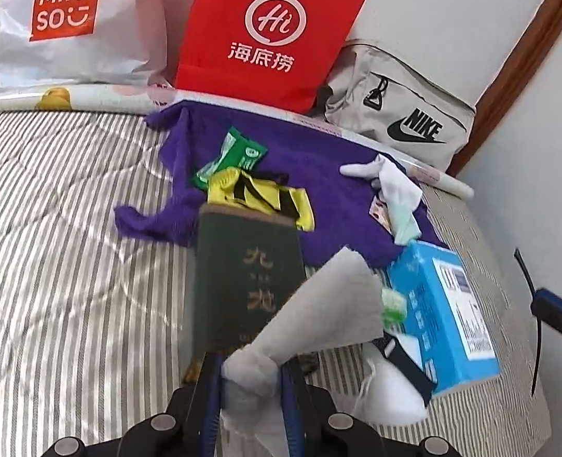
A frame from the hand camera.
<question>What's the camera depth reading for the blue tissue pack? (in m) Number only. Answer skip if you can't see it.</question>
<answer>0.27</answer>
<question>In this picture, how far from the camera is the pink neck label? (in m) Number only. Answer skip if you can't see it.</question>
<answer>skip</answer>
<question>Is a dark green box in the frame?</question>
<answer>Yep</answer>
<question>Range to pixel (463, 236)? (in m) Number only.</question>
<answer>0.54</answer>
